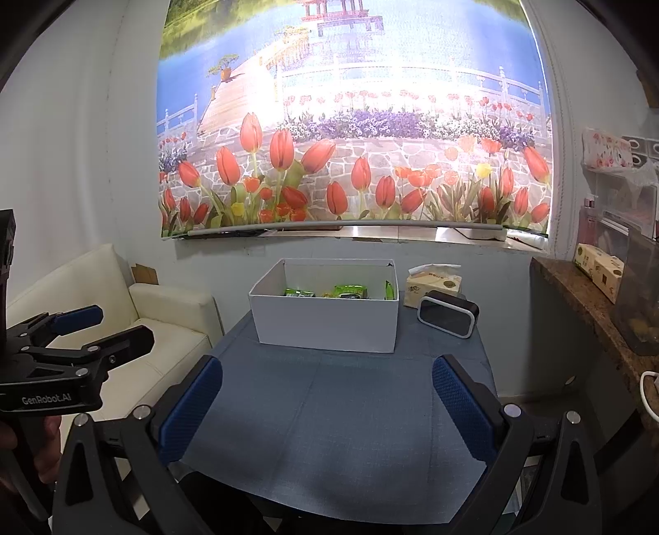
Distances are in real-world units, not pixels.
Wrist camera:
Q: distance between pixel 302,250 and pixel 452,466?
75 cm.
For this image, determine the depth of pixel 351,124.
61 cm.
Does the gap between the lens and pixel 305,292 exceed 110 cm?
No.
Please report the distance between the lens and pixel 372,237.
77 cm.
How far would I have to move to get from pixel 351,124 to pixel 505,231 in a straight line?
61 cm.
